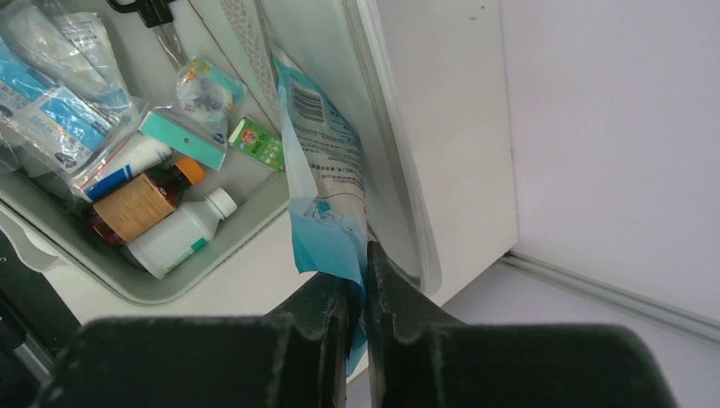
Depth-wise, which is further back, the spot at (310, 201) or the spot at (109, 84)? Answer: spot at (109, 84)
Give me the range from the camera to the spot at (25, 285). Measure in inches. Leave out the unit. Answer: 12.9
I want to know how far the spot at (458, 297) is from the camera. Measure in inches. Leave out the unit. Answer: 30.9
